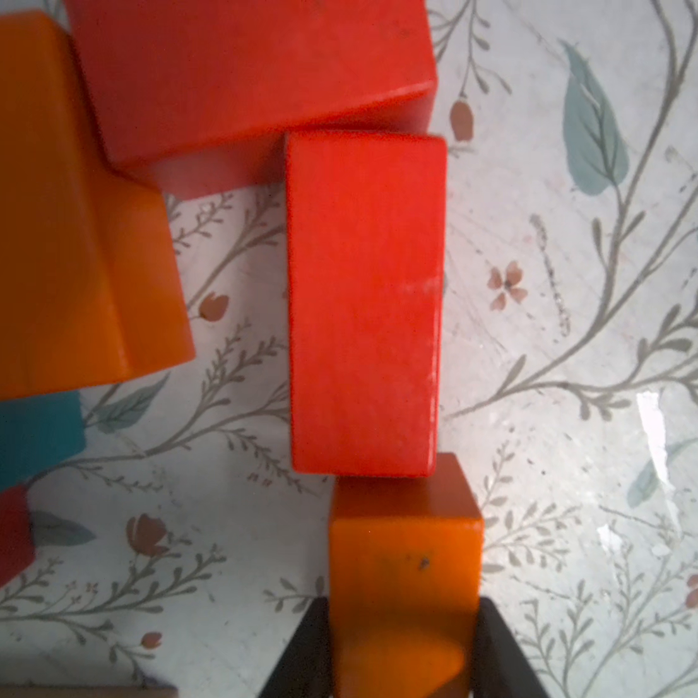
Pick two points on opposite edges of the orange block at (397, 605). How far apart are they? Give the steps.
Real size ≈ 2.9 cm
Opposite edges: (329, 605), (479, 605)
Size in pixels = 479 − 329 = 150 px
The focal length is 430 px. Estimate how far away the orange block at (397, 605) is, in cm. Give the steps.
Distance = focal length × real size ÷ size in pixels = 430 × 2.9 ÷ 150 = 8.3 cm
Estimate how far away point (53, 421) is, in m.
0.10
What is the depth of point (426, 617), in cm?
8.3
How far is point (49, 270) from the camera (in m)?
0.08
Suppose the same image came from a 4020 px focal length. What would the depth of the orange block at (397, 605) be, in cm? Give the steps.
Distance = focal length × real size ÷ size in pixels = 4020 × 2.9 ÷ 150 = 77.7 cm
